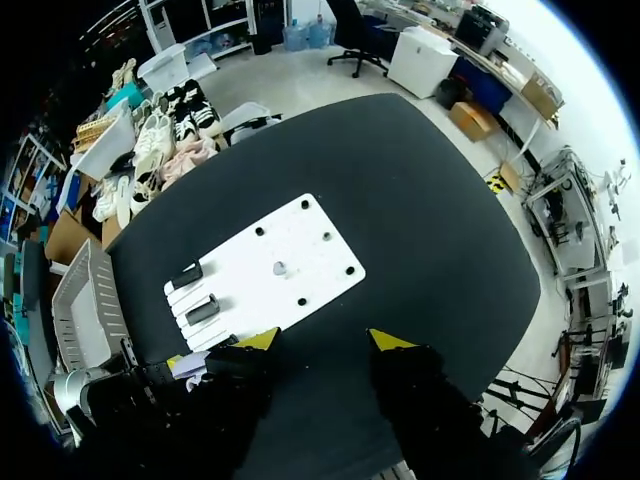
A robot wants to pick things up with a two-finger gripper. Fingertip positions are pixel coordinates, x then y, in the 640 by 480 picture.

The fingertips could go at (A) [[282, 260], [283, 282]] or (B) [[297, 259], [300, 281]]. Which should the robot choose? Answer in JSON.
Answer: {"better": "A", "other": "misses"}

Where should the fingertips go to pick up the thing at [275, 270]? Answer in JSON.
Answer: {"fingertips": [[272, 281], [290, 262]]}

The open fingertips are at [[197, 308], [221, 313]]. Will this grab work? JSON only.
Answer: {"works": false, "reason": "finger_hits_object"}

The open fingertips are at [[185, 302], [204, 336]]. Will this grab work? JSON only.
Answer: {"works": true}

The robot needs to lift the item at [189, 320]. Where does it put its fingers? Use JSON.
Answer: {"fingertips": [[202, 298], [215, 323]]}

